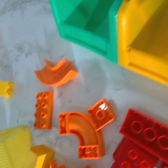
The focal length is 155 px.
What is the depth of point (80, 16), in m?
0.26
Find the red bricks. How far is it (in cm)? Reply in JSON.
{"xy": [149, 134], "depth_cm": 16.8}
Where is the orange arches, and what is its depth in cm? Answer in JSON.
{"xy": [81, 134], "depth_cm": 21.7}
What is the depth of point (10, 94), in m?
0.33
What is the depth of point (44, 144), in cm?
25.9
